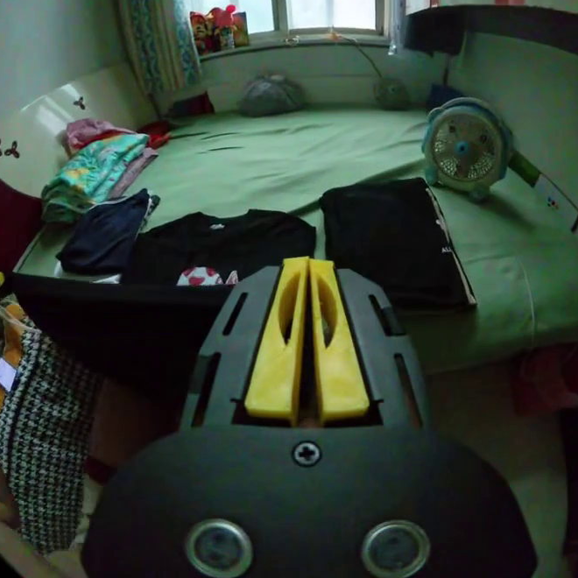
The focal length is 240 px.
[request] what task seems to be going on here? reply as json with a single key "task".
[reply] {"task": "folding clothes"}
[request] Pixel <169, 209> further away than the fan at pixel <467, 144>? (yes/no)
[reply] yes
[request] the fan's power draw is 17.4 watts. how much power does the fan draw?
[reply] 17.4 watts
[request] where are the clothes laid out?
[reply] on a bed with a green sheet
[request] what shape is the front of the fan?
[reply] roughly round
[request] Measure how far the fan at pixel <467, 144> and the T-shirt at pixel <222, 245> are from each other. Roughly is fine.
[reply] 777 millimeters
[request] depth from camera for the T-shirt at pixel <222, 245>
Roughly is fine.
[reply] 620 millimeters
